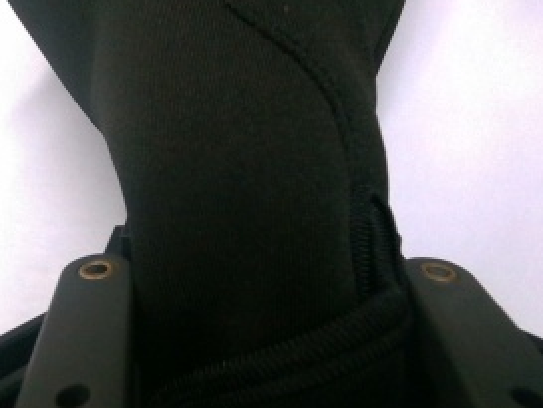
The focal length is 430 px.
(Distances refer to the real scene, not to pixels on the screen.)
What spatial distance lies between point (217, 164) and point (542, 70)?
0.13 metres

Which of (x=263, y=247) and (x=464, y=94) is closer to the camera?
(x=263, y=247)

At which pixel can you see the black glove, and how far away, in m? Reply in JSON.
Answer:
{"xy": [241, 176], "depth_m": 0.069}

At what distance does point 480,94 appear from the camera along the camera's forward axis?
14.7 centimetres

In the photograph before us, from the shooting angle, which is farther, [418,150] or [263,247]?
[418,150]

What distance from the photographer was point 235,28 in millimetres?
72

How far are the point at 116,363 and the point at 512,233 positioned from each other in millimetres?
122

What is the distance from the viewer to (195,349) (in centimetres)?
7.1

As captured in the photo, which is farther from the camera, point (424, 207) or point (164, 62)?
point (424, 207)

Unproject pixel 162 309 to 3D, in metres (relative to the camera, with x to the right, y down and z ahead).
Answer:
(-0.019, 0.018, 0.071)

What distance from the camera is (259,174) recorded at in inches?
2.72

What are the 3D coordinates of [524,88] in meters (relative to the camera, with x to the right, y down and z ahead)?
(0.079, -0.037, 0.149)

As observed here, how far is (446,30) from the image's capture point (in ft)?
0.50

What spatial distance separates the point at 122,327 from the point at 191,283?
1.3 centimetres

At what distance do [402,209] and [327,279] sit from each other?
0.07m

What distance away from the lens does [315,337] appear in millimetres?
67

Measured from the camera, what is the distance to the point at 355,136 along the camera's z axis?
0.252 feet

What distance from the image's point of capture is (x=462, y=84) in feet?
0.48
